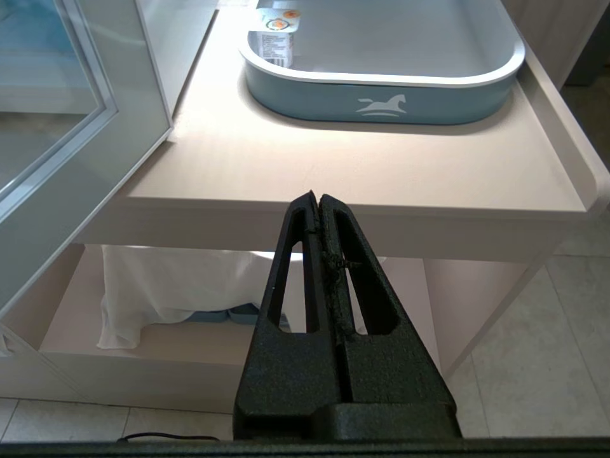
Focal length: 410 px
i need the depth for the tiny cup at (275, 35)
A rough figure will do. Don't use digits.
twenty inches
If you measured from the camera, would the point at (297, 101) or the point at (94, 136) be closer?
the point at (94, 136)
Report the depth value at the blue tray at (384, 101). A rough figure will do. Don't use digits.
nineteen inches
When you look at this picture and think about how far things are from the camera, which would you say is nearer, the point at (211, 411) or the point at (511, 147)?
the point at (511, 147)
Using depth, how far is the tiny cup at (275, 35) from the blue tray at (384, 101)? A rough figure will do. Don't use digits.
six inches
